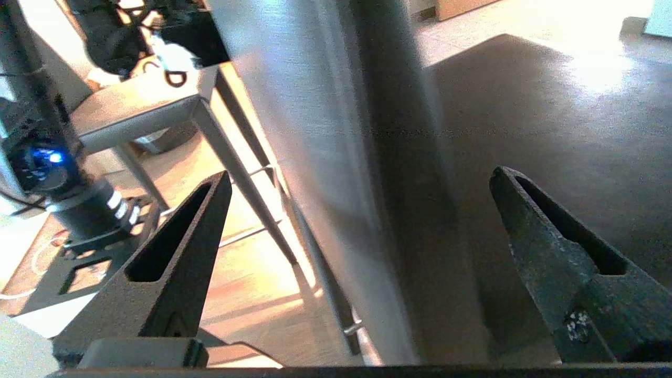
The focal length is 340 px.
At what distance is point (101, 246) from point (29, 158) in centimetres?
15.3

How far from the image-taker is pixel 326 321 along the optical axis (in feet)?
2.782

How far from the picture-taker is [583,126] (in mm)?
288

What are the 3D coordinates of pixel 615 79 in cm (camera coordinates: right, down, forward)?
(26.6, -10.9, 32.1)

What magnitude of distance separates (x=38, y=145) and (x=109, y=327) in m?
0.542

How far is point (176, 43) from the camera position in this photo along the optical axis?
335 mm

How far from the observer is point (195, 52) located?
34.1 cm

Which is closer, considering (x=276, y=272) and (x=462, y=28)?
(x=276, y=272)

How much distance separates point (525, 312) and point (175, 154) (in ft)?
6.618

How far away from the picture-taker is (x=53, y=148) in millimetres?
462

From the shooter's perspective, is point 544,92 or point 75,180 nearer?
point 544,92

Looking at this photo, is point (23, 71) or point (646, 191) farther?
point (23, 71)

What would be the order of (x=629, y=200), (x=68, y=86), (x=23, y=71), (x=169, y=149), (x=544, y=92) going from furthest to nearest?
(x=169, y=149) > (x=68, y=86) > (x=23, y=71) > (x=544, y=92) > (x=629, y=200)

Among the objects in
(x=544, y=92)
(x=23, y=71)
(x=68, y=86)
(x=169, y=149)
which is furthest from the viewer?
(x=169, y=149)

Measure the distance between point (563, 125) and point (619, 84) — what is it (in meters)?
0.078

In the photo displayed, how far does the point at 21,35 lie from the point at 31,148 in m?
0.141

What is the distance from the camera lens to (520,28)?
2.013m

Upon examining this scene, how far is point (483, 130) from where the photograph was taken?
1.069 ft

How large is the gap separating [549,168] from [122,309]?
0.962 feet

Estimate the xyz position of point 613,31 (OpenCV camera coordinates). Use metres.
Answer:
(1.366, -0.797, 1.655)

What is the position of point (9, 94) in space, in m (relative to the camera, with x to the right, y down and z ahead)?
(-0.413, -0.123, 0.419)

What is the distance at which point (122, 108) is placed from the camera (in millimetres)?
738

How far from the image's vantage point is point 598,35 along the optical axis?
1.669 m
